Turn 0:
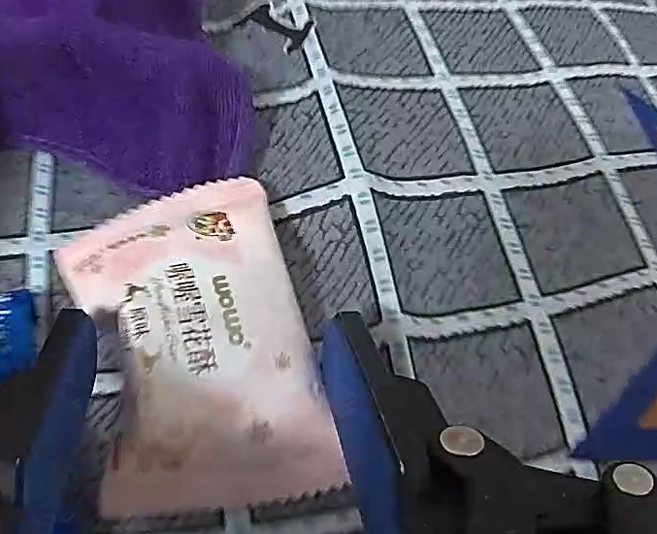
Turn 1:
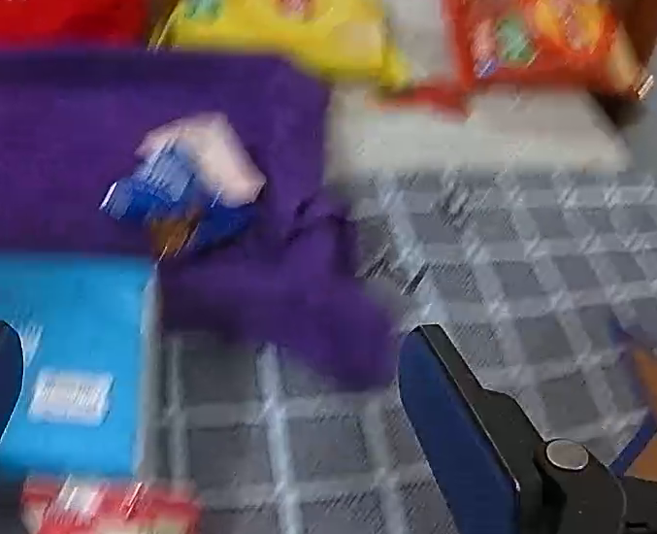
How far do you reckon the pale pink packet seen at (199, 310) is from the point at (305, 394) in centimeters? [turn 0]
2.6 cm
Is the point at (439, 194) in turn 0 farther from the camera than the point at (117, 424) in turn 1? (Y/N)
N
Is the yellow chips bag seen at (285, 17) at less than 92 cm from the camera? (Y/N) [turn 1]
Y
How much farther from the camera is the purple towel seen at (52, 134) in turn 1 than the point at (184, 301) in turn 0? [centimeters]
23.3 cm
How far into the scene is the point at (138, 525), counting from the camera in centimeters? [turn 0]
11.4 cm
